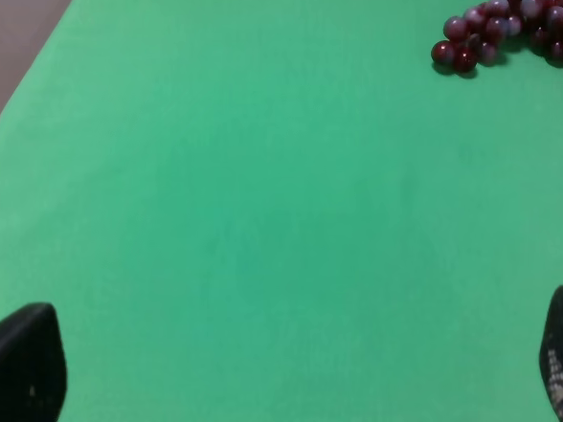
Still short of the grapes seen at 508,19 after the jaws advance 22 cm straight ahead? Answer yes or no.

yes

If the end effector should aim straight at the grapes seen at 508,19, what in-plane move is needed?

18 cm right, 2 cm up

